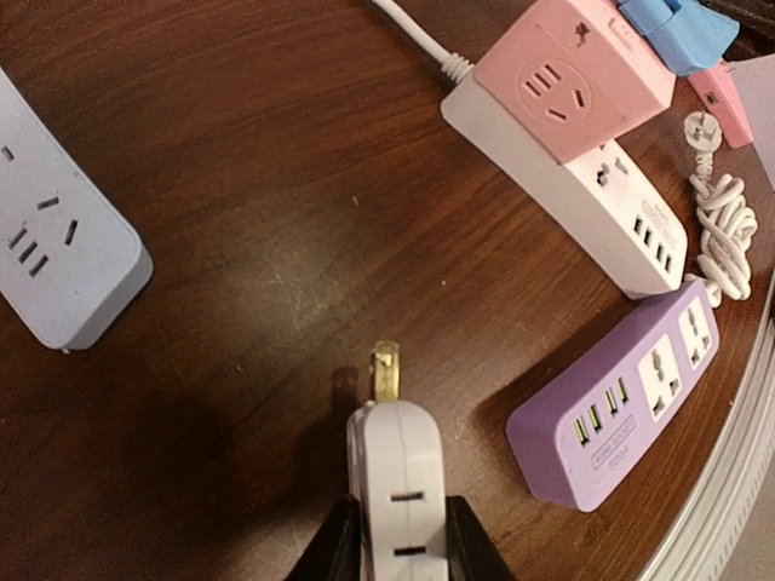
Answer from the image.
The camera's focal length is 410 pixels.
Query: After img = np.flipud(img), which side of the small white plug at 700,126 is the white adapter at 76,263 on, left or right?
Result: left
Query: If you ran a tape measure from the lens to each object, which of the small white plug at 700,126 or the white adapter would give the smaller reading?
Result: the white adapter
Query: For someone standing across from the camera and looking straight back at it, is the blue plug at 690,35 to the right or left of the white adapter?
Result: left
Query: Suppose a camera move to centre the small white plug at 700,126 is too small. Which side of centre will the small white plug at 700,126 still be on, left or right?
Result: right
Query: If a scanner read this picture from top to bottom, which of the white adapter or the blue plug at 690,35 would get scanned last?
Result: the white adapter
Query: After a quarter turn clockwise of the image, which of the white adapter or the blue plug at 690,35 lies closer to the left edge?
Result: the white adapter
